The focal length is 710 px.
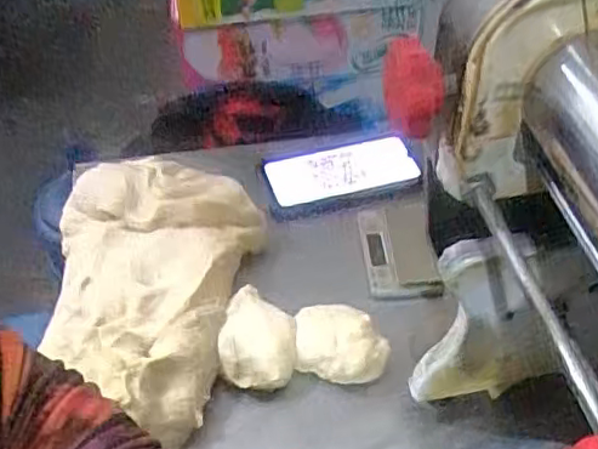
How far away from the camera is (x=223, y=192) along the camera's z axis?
2.214ft

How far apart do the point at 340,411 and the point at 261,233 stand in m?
0.199

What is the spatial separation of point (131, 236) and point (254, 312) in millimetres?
139

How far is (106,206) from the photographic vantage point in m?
0.676

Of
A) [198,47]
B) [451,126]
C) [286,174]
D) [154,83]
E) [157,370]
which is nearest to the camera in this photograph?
[451,126]

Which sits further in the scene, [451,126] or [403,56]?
[403,56]

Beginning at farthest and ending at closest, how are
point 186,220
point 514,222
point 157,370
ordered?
point 186,220, point 157,370, point 514,222

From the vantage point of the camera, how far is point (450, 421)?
55.6 cm

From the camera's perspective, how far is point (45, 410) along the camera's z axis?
28.5 centimetres

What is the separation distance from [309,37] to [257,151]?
343 mm

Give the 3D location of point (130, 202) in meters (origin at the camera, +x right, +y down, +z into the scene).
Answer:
(-0.152, -0.020, 0.659)

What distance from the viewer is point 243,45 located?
105.4 cm

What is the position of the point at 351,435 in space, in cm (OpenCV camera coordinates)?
(4.1, 16.5, 54.8)

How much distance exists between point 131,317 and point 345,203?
26.1 centimetres

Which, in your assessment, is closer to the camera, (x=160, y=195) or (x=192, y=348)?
(x=192, y=348)

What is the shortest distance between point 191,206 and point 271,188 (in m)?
0.125

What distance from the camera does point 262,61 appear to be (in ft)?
3.574

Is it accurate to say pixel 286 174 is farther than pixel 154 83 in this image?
No

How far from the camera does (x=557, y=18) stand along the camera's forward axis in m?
0.315

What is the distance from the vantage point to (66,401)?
0.958 feet

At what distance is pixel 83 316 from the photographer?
23.55 inches

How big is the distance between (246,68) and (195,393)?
66.2cm

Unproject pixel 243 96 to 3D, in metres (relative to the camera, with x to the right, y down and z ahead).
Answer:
(-0.083, -0.192, 1.095)
